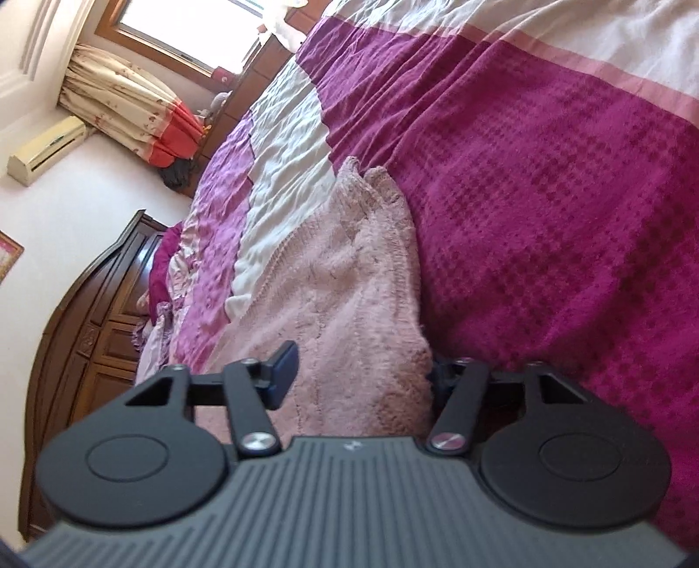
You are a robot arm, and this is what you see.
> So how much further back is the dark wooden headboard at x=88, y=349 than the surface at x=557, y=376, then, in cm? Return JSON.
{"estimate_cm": 108.8}
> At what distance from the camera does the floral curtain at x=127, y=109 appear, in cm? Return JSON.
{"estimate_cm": 196.1}
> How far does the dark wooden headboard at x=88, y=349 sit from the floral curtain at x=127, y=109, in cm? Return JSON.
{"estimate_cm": 197.2}
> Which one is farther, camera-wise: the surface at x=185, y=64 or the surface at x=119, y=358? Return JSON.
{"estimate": "surface at x=185, y=64"}
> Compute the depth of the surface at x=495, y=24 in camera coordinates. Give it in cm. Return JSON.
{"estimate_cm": 17.4}
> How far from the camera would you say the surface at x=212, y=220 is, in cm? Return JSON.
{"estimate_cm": 105.3}
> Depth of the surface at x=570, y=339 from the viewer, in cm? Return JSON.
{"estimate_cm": 8.7}
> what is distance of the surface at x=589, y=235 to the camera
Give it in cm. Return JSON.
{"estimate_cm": 9.4}
